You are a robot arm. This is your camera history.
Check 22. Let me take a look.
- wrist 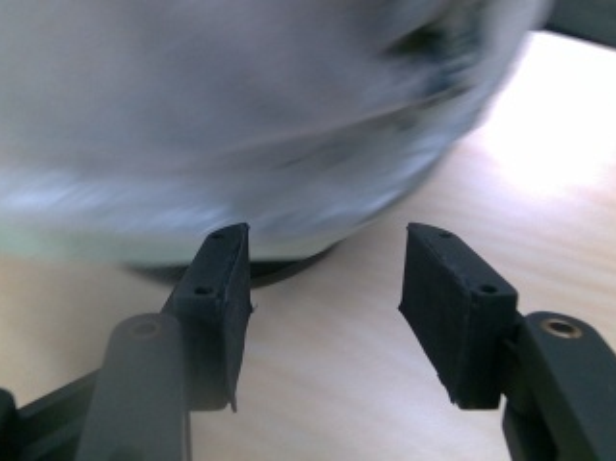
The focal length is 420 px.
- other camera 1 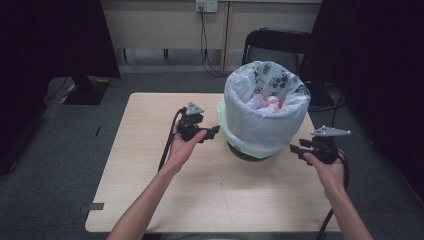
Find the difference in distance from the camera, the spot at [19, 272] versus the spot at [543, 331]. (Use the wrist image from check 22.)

16.4 cm.

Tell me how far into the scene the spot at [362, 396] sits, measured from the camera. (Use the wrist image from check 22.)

20.2 cm.

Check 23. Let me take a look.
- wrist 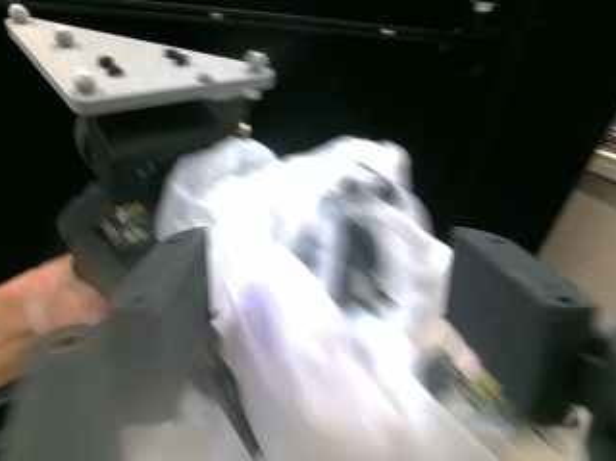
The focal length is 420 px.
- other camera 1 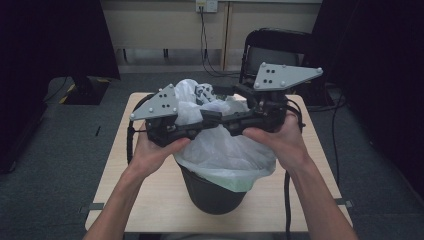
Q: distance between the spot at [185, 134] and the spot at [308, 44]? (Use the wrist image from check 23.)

123.7 cm.

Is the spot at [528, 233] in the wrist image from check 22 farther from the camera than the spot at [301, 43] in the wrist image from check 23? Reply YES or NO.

NO.

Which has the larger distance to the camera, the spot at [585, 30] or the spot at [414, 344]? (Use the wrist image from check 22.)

The spot at [585, 30].

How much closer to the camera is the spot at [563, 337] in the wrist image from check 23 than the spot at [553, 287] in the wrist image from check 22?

16.8 cm.

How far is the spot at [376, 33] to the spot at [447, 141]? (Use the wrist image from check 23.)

56.4 cm.

